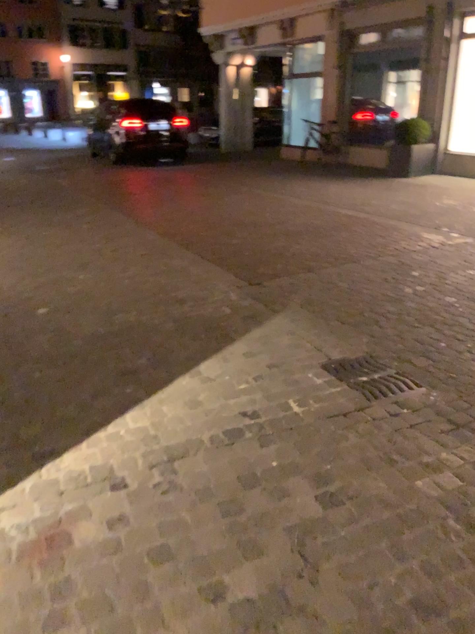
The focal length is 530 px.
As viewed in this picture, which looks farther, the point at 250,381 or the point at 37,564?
the point at 250,381

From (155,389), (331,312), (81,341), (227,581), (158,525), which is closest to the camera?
(227,581)

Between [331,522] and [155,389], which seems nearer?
[331,522]

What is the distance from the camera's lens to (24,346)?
10.7ft

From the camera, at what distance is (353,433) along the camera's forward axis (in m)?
2.36

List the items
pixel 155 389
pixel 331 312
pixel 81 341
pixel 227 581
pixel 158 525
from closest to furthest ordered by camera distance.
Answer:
pixel 227 581, pixel 158 525, pixel 155 389, pixel 81 341, pixel 331 312

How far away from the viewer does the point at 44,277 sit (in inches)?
182

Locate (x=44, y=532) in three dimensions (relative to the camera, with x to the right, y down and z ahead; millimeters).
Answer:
(-649, 751, 1791)

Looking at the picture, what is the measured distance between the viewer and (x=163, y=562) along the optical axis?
167 cm

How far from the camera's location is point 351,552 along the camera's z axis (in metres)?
1.71

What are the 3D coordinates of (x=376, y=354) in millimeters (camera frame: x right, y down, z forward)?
(827, 261, 3143)

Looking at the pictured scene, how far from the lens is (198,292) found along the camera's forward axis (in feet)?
13.9

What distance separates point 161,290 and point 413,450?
2.59 metres

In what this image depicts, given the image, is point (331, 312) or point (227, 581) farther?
point (331, 312)

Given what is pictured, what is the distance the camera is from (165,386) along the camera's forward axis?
2781 mm

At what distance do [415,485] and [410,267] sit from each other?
291cm

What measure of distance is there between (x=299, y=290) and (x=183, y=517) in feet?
8.61

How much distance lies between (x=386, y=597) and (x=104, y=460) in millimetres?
1175

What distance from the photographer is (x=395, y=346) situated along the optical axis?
3.22 metres

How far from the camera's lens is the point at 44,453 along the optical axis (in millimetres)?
2215

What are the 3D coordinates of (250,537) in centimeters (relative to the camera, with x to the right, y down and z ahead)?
(4, 76, 177)

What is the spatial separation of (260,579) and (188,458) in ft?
2.20

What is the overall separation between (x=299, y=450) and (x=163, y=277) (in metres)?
2.68
